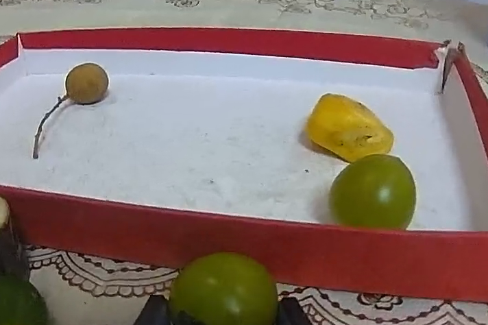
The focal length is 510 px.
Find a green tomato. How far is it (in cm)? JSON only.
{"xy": [373, 192], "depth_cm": 18.4}
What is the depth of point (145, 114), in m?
0.30
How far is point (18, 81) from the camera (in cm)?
36.0
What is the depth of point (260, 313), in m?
0.13
